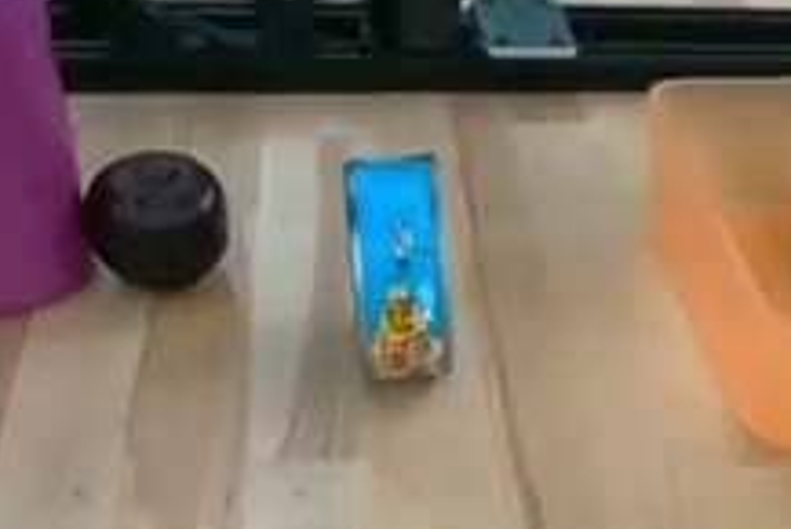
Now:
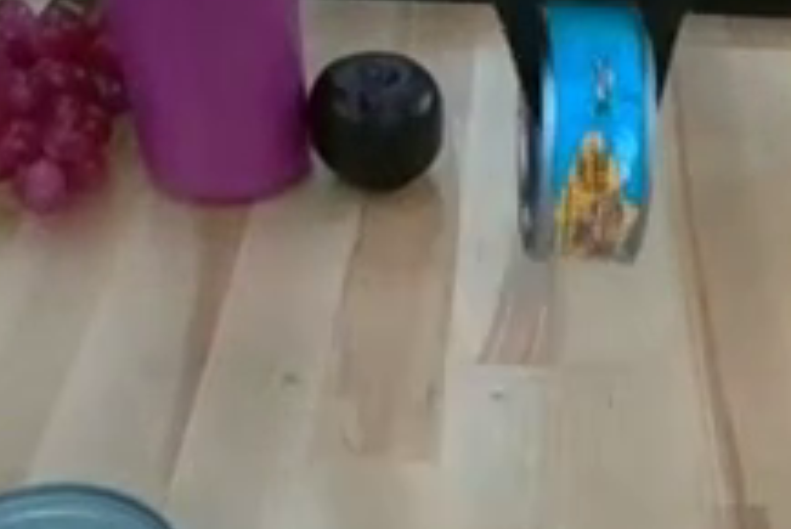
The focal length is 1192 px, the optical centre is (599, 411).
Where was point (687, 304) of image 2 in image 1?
[486, 383]
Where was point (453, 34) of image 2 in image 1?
[237, 126]
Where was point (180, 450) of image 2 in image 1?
out of view
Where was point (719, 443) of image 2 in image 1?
[525, 519]
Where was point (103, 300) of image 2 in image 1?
out of view
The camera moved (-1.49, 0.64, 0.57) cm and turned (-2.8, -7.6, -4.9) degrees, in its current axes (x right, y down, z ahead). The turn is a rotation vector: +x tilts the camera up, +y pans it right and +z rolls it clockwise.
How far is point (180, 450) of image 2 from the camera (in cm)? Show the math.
In image 1: out of view, so can't triangulate
Depth ≈ 39.9 cm
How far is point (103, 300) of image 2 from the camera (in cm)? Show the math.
In image 1: out of view, so can't triangulate
Depth ≈ 44.9 cm
